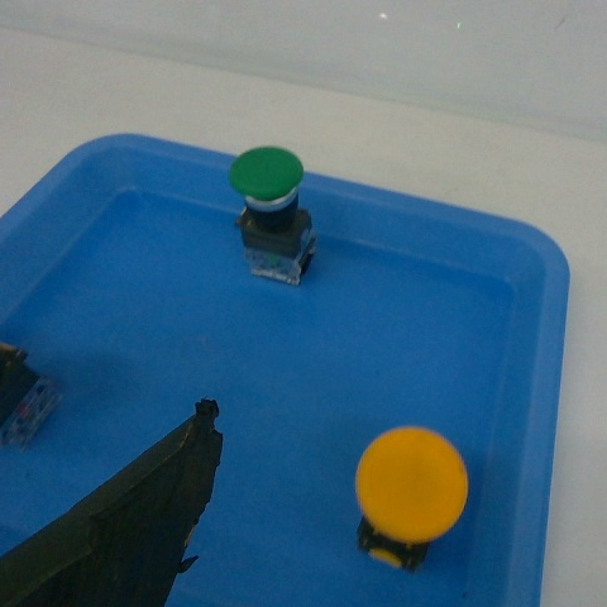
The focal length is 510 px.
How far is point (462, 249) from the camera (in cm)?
32.0
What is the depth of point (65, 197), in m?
0.322
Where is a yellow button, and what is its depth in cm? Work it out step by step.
Pixel: (410, 493)
Edge pixels: (402, 428), (422, 542)
Apparent size = sqrt((422 - 402)**2 + (542 - 428)**2) = 116 px
True size ~ 3.8 cm
Depth = focal length * true size / apparent size = 510 * 3.8 / 116 = 16.7 cm
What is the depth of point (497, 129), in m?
0.427
